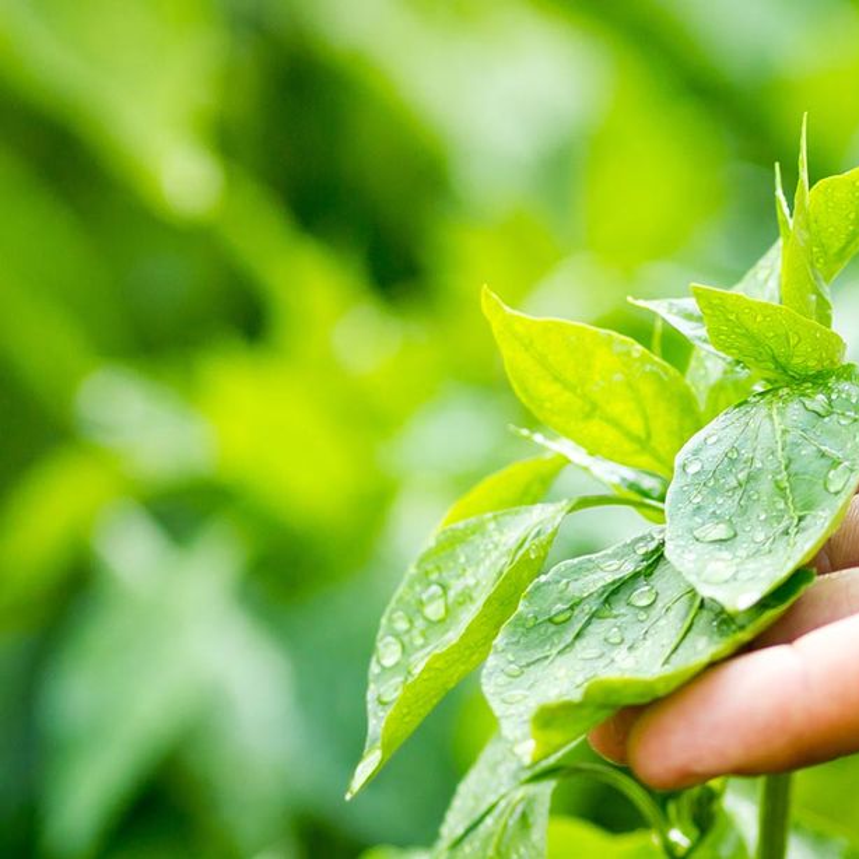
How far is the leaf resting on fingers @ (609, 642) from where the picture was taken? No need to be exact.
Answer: 291 millimeters
